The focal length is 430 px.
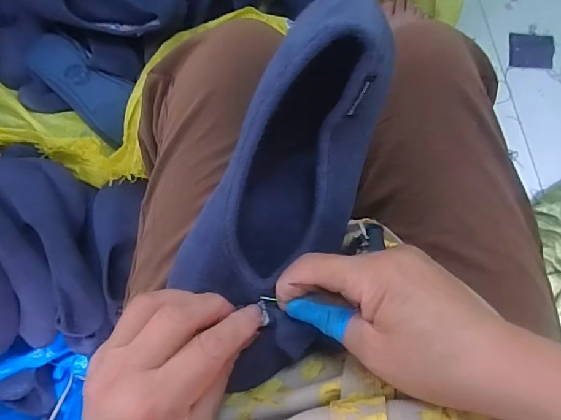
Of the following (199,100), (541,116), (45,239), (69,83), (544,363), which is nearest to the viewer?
(544,363)

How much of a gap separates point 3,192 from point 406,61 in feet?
1.691

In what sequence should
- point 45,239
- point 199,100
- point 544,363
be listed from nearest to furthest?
point 544,363 → point 199,100 → point 45,239

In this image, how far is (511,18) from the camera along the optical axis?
80.7cm

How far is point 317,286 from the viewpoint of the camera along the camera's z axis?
237mm

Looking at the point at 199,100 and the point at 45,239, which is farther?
the point at 45,239

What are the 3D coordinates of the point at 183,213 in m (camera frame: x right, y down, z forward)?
(-0.067, 0.003, 0.295)

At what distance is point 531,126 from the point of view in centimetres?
81.0

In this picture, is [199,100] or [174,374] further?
[199,100]

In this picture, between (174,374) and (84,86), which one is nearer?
(174,374)

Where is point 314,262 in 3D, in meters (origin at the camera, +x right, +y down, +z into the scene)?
(0.019, 0.029, 0.237)

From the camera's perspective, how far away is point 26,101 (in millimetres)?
615

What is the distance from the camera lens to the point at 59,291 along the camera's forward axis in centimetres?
56.4

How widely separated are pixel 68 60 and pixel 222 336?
564 millimetres

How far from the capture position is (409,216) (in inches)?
13.42

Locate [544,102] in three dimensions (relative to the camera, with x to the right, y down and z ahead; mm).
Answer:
(484, -197, 809)

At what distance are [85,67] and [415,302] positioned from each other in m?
0.601

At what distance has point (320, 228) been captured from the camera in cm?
26.9

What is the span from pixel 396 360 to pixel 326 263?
0.192 ft

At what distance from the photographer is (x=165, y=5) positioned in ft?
2.152

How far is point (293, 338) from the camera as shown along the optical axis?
262 millimetres

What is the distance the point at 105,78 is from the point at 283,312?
0.517m

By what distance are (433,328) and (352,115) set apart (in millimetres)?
123
